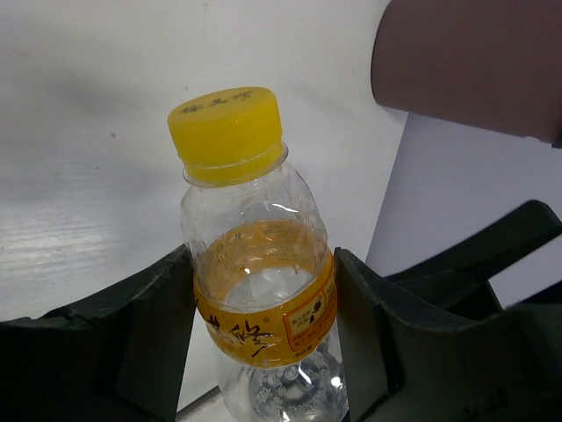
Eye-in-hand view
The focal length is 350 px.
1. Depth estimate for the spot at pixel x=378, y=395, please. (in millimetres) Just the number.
80
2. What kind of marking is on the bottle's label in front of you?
Dark, brush-style written characters
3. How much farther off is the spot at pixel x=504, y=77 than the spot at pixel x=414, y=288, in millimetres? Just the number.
197
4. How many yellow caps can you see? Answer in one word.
One
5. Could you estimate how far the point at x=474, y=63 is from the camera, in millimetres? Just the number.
399
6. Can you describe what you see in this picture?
A clear plastic bottle with a yellow cap and an orange label is between my black gripper fingers, above a pale surface with a brown rounded object near the top right corner.
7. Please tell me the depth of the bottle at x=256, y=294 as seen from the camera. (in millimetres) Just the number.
108
